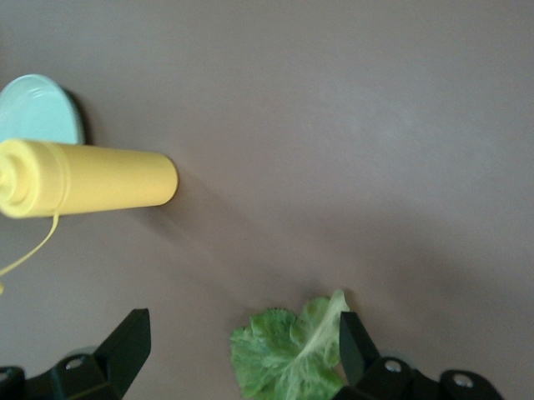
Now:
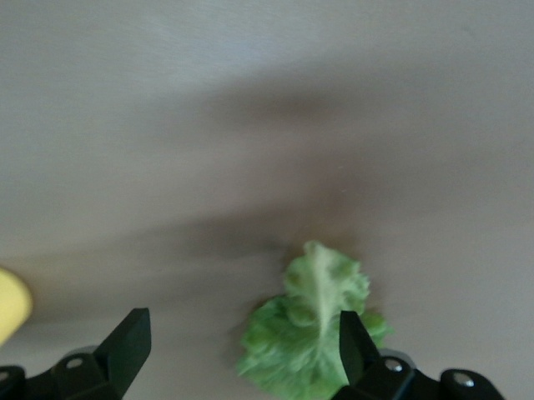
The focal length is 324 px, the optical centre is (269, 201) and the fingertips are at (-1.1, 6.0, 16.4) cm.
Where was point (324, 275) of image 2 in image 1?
[332, 316]
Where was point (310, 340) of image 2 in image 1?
[288, 355]
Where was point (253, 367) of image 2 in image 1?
[242, 340]
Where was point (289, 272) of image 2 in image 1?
[312, 303]
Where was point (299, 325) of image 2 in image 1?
[291, 339]
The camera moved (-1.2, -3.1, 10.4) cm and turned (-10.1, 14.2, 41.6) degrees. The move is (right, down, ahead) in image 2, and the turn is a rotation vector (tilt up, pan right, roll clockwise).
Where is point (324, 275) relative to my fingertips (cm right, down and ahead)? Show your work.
Match in image 1: (332, 316)
Lens distortion: small
Without the rotation = (332, 316) rotated by (10.1, -14.2, -41.6) degrees = (293, 218)
Parallax in y = 218 - 275 = -57 px
Pixels from centre = 218 - 201 = 17 px
Depth = (focal length * move down - pixels from centre * move ahead) / parallax = (324 * (-3.1) - 17 * 10.4) / (-57) = (-1004.4 - 176.8) / (-57) = -1181.2 / (-57) = 20.7 cm
Right of the camera = (x - centre x) * depth / focal length = (324 - 269) * 20.7 / 324 = 3.5 cm
Down from the camera = (y - centre y) * depth / focal length = (275 - 201) * 20.7 / 324 = 4.7 cm
From the fingertips = (right, down, depth) - fingertips = (3.5, 4.7, 20.7) - (-1.1, 6.0, 16.4) = (4.6, -1.3, 4.3) cm
Would closing now pinch that exact spot? no
